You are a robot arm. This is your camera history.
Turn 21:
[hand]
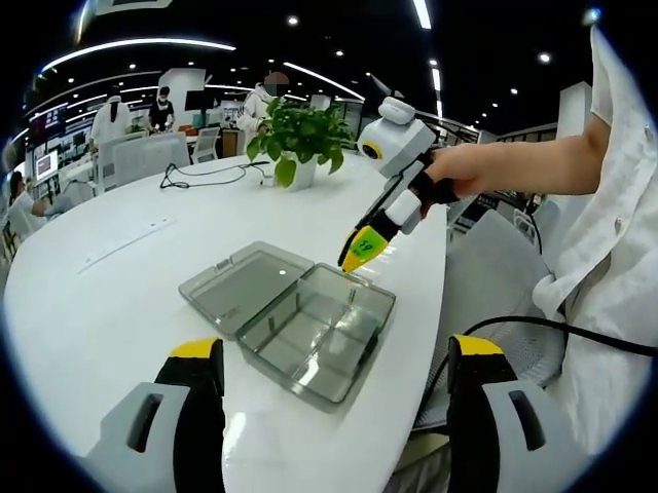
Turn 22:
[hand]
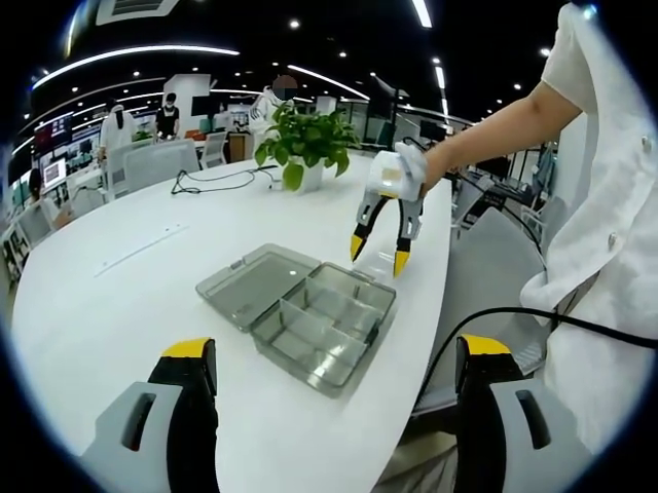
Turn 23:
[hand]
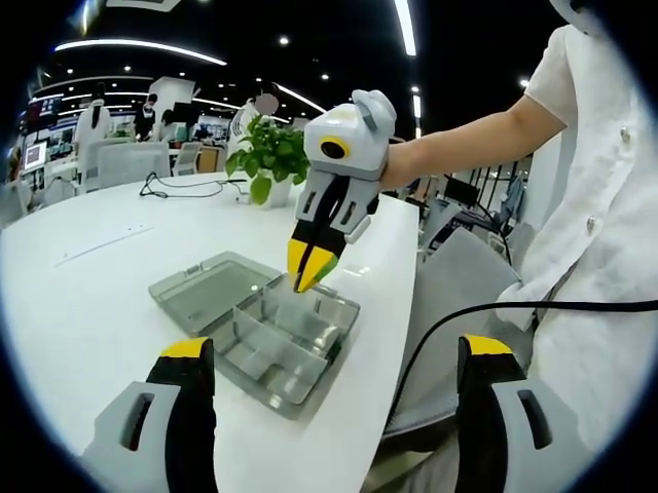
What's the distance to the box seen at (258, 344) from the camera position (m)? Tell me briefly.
Somewhere near 0.21 m.
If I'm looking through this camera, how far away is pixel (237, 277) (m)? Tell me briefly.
About 0.29 m.
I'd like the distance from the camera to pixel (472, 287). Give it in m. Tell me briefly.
Looks like 0.28 m.
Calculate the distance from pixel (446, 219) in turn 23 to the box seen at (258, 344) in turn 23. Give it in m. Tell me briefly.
Best guess: 1.39 m.
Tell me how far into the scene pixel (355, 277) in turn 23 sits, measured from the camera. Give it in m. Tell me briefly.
Maybe 0.42 m.
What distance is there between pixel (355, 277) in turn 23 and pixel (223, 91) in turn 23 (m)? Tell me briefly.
About 5.99 m, straight-line.
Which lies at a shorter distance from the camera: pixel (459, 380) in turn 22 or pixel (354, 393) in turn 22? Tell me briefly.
Pretty sure it's pixel (459, 380) in turn 22.
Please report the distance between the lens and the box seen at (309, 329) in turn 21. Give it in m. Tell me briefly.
Looks like 0.25 m.
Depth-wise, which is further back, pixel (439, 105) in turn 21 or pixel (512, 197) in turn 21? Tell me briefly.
Pixel (439, 105) in turn 21, it's more distant.
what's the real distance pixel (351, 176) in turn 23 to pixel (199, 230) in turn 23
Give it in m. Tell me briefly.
Straight line: 0.40 m.
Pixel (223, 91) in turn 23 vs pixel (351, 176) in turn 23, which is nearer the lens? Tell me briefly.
Pixel (351, 176) in turn 23.
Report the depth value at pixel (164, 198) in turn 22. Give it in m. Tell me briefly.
About 0.59 m from the camera.
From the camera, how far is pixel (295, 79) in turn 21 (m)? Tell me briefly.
4.20 m or so.
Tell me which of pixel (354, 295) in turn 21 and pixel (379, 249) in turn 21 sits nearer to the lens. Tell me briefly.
Pixel (379, 249) in turn 21 is in front.
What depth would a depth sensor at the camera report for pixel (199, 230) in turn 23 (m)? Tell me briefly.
Close to 0.43 m.
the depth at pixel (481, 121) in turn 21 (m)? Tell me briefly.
It's roughly 3.95 m from the lens.
